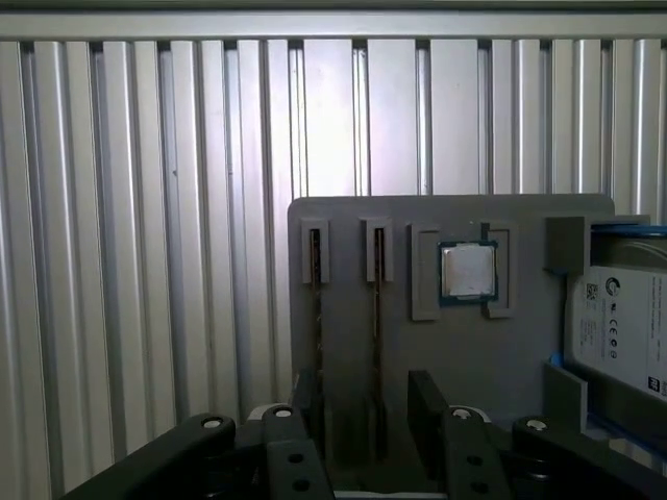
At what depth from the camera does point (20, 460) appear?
0.848 feet

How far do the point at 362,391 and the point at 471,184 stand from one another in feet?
0.479

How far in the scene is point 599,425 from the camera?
226mm

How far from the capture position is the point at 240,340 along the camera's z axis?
260mm

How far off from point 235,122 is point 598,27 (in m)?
0.236

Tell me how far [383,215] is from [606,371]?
0.149 metres

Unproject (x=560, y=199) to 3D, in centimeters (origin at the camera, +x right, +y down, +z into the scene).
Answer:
(14.1, -3.5, 25.6)

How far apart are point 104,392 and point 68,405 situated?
0.97 inches

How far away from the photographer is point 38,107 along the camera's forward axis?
248mm

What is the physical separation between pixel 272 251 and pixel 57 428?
0.178m

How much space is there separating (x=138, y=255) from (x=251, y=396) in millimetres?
113

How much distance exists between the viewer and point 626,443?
0.276 m

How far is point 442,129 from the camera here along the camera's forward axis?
0.257 m

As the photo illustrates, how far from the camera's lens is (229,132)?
252 mm

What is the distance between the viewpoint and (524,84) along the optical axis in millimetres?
257

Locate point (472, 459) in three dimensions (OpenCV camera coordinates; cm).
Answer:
(3.0, 4.4, 8.8)

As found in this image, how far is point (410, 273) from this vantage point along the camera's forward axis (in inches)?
9.83

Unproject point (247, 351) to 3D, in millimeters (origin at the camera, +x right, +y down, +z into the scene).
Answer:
(-55, 61, 261)
